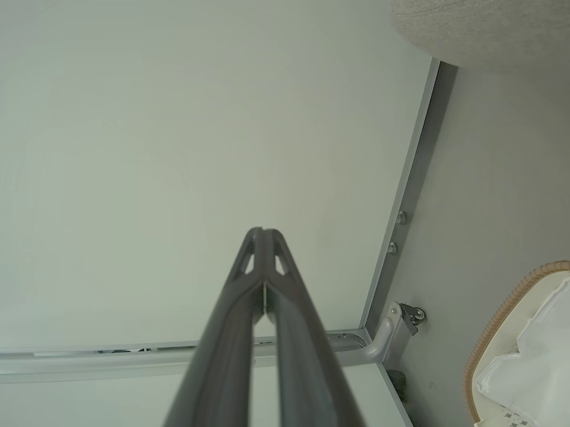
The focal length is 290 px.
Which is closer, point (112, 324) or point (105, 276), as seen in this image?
point (105, 276)

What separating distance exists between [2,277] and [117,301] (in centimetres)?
28.4

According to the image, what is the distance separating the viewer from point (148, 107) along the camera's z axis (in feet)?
1.827

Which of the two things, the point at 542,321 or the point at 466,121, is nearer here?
the point at 542,321

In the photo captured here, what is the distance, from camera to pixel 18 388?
0.649 m

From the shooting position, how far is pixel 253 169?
2.177 feet

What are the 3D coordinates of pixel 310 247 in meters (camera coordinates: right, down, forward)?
(0.066, 0.091, 0.794)

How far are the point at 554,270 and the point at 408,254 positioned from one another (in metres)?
0.520

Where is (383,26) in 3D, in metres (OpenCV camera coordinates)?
(0.191, -0.361, 0.575)

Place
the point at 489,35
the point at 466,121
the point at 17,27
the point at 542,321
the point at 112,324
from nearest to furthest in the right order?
the point at 489,35
the point at 542,321
the point at 17,27
the point at 466,121
the point at 112,324

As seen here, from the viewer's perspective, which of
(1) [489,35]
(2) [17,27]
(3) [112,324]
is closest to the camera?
(1) [489,35]

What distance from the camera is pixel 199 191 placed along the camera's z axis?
0.662m

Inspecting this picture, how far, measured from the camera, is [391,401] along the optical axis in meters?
0.759

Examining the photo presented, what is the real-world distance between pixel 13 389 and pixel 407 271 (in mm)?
1089

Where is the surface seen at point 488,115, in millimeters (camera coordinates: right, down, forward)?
(388, -188, 587)

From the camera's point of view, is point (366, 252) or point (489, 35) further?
point (366, 252)

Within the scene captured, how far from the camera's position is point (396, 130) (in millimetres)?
681

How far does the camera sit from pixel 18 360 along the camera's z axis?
0.702 m

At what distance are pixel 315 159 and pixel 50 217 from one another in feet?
2.044

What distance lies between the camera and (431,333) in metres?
0.757

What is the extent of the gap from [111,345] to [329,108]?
0.891 meters

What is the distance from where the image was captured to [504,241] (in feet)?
1.846

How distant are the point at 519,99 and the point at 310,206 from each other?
1.431ft
